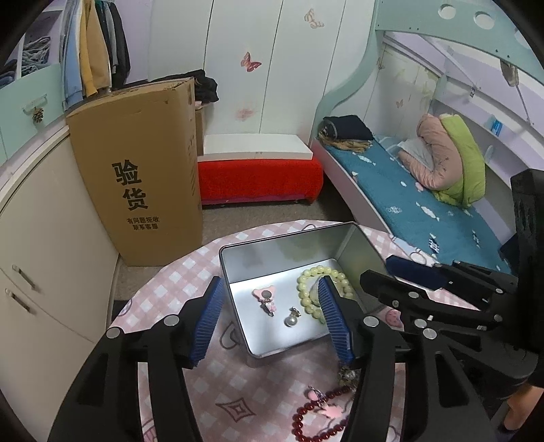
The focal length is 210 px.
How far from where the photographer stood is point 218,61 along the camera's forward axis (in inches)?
36.53

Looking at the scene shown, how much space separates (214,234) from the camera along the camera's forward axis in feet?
3.91

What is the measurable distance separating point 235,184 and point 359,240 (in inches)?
41.50

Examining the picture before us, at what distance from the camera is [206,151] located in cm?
108.9

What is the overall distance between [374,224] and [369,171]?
1.246ft

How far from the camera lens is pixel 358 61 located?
1035mm

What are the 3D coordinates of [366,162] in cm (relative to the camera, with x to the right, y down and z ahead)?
(58.3, -41.4, 118.5)

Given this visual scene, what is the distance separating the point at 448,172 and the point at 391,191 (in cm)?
49.6

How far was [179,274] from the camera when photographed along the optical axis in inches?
8.63

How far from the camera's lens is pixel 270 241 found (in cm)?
18.7

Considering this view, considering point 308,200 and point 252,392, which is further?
point 308,200

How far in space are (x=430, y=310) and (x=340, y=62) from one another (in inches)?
61.26

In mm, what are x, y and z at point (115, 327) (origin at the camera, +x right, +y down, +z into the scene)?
(-65, 41, 61)

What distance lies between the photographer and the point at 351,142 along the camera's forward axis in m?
1.22

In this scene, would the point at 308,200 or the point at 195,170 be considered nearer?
the point at 195,170

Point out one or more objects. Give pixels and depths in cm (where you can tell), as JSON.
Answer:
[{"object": "pink charm", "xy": [265, 299], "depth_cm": 20.7}, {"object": "pearl earring", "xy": [291, 318], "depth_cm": 20.0}, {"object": "dark red bead bracelet", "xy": [316, 422]}]

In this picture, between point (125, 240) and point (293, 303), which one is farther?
point (125, 240)

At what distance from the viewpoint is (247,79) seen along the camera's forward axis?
1.06 meters
